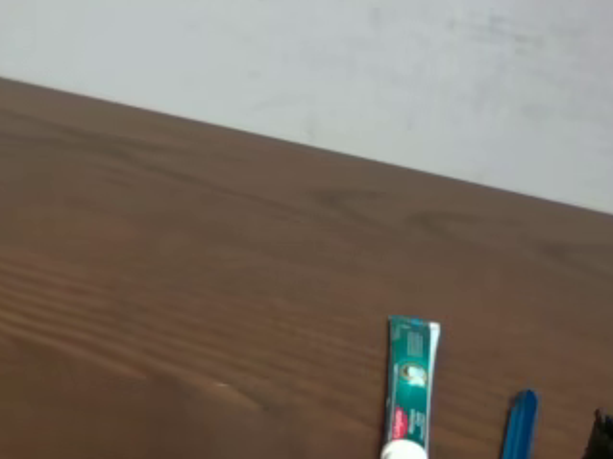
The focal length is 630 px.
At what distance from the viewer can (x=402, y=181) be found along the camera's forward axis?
1.944 ft

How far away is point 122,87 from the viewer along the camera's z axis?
2.052 feet

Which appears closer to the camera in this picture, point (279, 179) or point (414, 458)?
point (414, 458)

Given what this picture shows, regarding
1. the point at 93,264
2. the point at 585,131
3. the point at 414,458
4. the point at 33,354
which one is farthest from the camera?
the point at 585,131

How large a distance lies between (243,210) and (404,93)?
20.3 cm

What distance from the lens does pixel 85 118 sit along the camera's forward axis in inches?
23.20

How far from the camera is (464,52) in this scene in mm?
563

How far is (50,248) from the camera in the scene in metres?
0.407

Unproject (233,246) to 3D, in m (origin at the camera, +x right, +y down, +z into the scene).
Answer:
(-0.053, 0.012, 0.449)

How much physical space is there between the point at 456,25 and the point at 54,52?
39.1 cm

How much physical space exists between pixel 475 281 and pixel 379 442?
0.185 m

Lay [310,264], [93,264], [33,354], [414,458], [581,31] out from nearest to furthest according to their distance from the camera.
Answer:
[414,458]
[33,354]
[93,264]
[310,264]
[581,31]

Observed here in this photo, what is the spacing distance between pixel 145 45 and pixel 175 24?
39mm

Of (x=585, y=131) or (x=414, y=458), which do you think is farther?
(x=585, y=131)

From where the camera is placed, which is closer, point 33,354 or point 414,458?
point 414,458

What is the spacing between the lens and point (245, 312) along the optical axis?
1.279 feet

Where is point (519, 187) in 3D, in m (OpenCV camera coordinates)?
(0.207, -0.041, 0.619)

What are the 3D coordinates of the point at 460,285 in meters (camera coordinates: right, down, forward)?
(0.111, 0.041, 0.461)

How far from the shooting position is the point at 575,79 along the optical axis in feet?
1.842

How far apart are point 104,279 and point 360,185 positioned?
264 millimetres

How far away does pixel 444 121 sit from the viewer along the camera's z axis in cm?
59.6

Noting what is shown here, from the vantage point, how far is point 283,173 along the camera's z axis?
1.850ft

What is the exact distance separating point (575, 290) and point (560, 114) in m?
0.180
